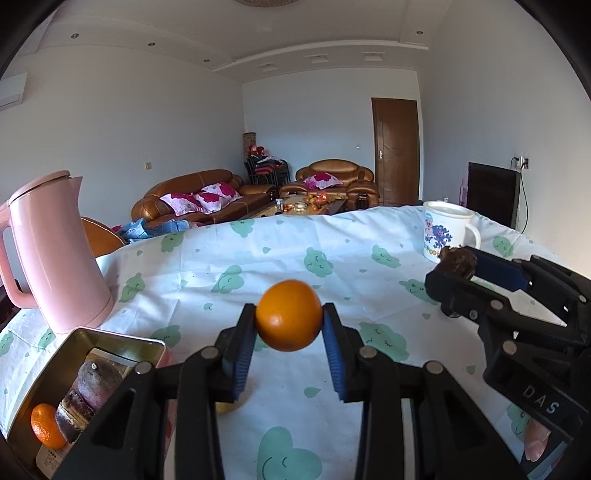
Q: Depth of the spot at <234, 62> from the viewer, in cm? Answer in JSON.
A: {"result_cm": 280.2}
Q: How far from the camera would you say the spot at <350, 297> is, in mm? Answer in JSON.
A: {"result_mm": 279}
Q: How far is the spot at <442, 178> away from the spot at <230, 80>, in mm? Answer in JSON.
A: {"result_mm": 4246}
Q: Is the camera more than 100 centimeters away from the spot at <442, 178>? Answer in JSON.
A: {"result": true}
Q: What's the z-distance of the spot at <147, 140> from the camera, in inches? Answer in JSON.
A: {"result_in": 86.5}
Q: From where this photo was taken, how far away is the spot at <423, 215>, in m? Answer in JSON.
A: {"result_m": 0.425}
